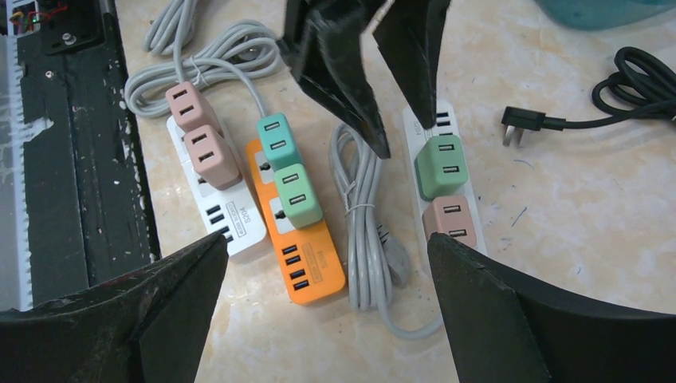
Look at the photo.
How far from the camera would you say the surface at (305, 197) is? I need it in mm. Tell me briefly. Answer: Roughly 258 millimetres.
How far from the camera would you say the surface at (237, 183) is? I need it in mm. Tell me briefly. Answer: Roughly 312 millimetres.
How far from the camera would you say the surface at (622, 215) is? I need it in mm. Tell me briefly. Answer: Roughly 312 millimetres.
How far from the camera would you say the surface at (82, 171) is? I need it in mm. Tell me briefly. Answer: Roughly 361 millimetres.
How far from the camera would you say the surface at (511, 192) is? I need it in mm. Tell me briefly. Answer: Roughly 326 millimetres.
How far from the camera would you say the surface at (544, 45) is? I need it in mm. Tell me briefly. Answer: Roughly 375 millimetres.
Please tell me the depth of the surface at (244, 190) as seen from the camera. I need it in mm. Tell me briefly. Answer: Close to 310 millimetres.
